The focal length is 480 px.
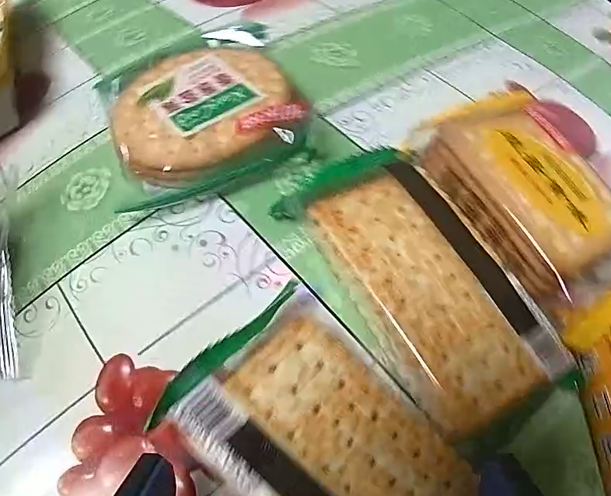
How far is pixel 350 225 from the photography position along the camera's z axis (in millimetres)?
142

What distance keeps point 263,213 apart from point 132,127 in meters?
0.062

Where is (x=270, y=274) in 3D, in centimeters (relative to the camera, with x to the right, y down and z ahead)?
(-1.1, 0.9, 15.4)

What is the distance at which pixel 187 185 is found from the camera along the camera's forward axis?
16.3 cm

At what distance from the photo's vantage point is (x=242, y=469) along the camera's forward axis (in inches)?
4.14

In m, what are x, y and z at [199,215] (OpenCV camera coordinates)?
(-0.037, -0.012, 0.166)

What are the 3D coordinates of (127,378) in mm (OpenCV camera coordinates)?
(-55, 38, 134)

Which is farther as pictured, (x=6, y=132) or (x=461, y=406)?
(x=6, y=132)

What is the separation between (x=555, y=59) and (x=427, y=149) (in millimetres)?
146

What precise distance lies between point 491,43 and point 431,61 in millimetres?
46

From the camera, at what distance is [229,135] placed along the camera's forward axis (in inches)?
6.45

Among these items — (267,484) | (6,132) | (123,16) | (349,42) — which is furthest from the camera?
(123,16)

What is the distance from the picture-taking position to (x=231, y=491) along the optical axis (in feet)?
0.386

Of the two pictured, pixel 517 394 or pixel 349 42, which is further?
pixel 349 42

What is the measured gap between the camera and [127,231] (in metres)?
0.164

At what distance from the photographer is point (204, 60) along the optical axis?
0.190 metres

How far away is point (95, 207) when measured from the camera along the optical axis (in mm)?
170

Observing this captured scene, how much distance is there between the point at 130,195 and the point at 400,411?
0.125m

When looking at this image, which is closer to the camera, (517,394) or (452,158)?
(517,394)

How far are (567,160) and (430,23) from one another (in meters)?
0.127

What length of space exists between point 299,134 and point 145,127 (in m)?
0.058

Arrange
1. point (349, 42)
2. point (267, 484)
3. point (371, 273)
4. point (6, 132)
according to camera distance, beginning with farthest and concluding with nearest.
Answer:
point (349, 42) > point (6, 132) > point (371, 273) > point (267, 484)

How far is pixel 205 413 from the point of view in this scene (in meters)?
0.112
